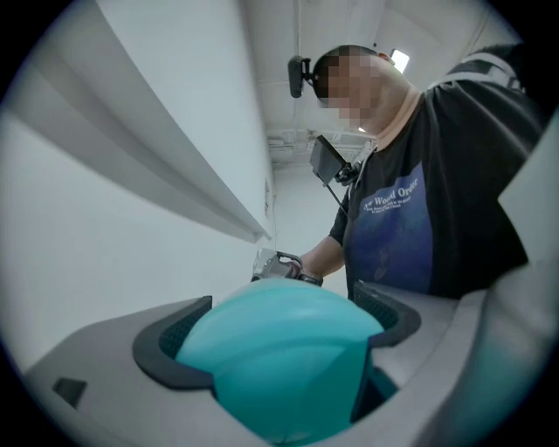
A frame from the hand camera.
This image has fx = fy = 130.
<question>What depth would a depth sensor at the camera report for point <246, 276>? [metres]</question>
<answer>1.25</answer>
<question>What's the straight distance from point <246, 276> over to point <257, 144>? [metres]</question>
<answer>1.33</answer>
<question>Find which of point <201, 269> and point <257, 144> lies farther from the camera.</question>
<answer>point <257, 144></answer>
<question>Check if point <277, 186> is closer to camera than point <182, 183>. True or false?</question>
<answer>false</answer>
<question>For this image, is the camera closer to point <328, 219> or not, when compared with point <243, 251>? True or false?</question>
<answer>false</answer>
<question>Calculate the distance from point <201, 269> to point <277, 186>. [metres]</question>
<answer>2.33</answer>
